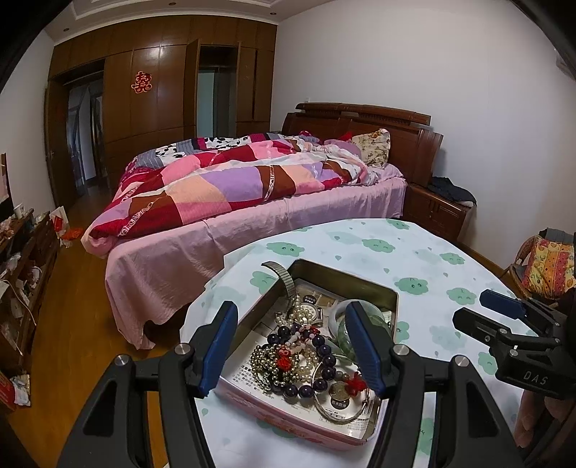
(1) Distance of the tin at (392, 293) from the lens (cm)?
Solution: The tin at (392, 293) sits about 26.3 cm away.
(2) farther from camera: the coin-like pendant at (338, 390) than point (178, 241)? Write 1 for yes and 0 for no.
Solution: 0
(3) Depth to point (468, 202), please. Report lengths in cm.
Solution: The camera is 125.4 cm from point (468, 202).
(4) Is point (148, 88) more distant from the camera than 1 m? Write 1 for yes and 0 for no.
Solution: 1
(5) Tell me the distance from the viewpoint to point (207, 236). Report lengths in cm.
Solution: Roughly 77.7 cm.
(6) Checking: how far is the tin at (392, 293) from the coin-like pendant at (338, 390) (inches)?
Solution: Just about 5.6 in.
